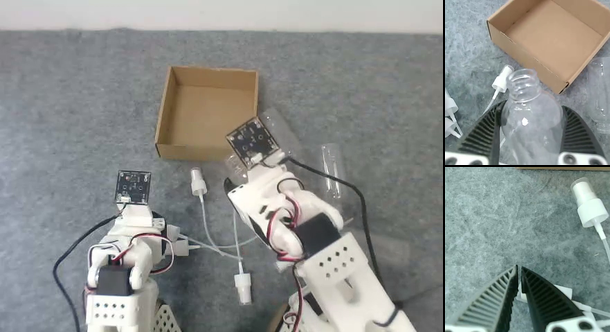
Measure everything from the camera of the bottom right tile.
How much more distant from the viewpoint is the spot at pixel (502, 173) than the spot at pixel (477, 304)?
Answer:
11.1 cm
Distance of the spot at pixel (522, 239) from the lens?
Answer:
18.5 cm
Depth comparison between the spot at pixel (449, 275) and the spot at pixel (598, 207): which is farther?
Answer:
The spot at pixel (449, 275)
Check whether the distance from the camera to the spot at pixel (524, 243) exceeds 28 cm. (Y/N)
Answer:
N
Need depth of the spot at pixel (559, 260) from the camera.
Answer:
17.8 cm
